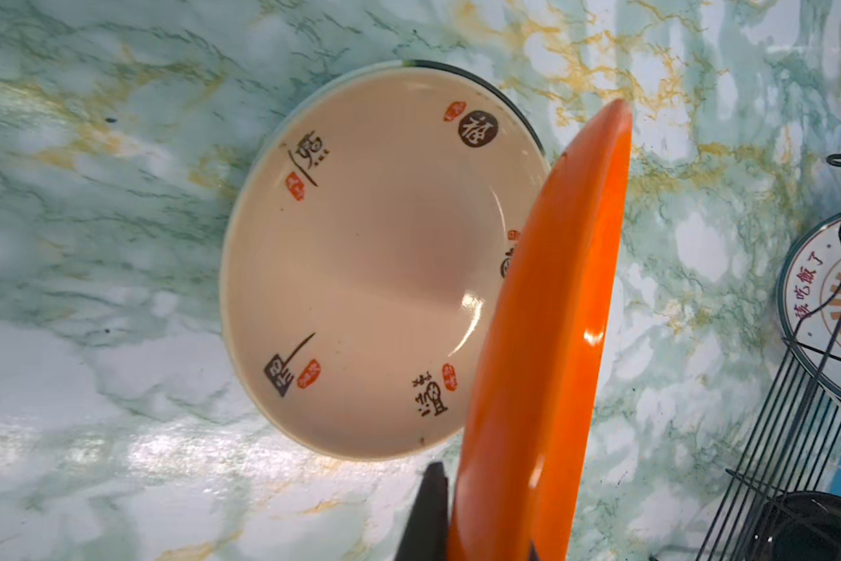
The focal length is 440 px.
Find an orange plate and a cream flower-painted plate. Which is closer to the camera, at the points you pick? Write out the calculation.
Orange plate: at (533, 391), depth ≈ 6.4 cm
Cream flower-painted plate: at (395, 180), depth ≈ 18.8 cm
Compare the depths: 6.4 < 18.8
Closer: orange plate
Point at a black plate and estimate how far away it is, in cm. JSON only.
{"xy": [806, 521], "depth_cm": 45.5}
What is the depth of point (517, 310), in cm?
7.1
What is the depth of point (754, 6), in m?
0.314
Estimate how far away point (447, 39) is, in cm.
19.3
